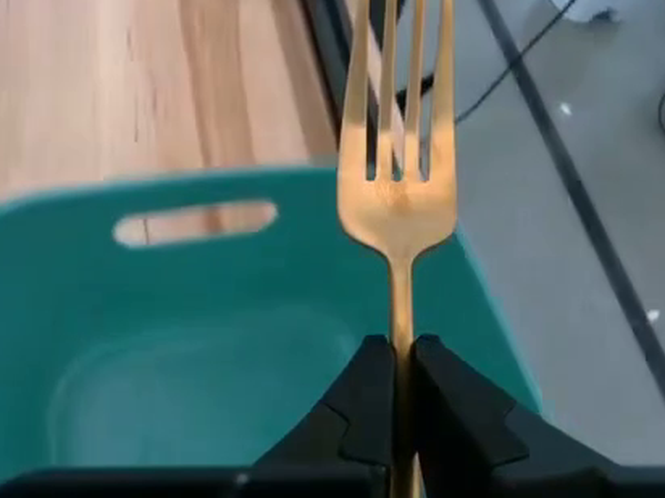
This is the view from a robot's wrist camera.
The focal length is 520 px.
Is point (662, 289) nearer the camera than point (55, 58), or is it the reverse? Tell me briefly. -> It's point (55, 58).
Which is further off, point (313, 97) or point (656, 13)? Tell me briefly. -> Farther: point (656, 13)
If I'm looking through this camera, how far away is point (70, 444)? Tell me briefly. -> Somewhere near 178mm.
Estimate the real-world distance between point (656, 13) and point (313, 97). Tell me briefly. -> About 2317mm apart.
Which sits in front relative to the camera, point (315, 87) or point (570, 200)? Tell me briefly. -> Should be point (315, 87).
Could you work out the distance between point (55, 58) and point (570, 200)? Tell me briefly. -> Straight line: 1403mm.
